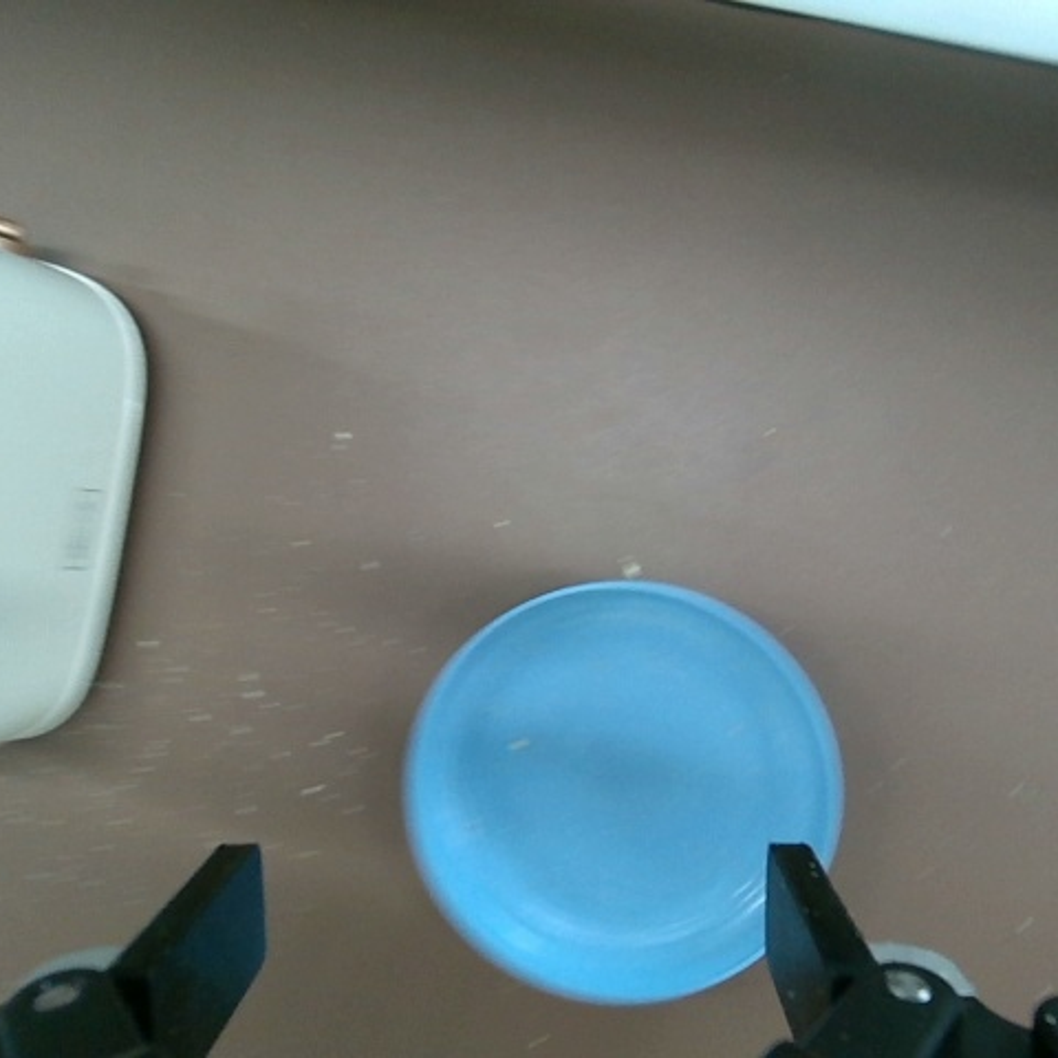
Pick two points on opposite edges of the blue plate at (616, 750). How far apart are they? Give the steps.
Real size ≈ 20.2 cm
Opposite edges: (492, 960), (745, 618)
Apparent size = √((745 - 492)² + (960 - 618)²) = 425 px
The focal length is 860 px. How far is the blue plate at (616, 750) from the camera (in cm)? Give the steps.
Depth = focal length · real size / apparent size = 860 · 20.2 / 425 = 40.9 cm
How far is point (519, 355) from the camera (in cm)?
41.3
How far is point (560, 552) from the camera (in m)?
0.417
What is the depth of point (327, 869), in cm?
43.3
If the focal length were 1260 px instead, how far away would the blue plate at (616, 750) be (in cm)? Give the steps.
Depth = focal length · real size / apparent size = 1260 · 20.2 / 425 = 59.9 cm
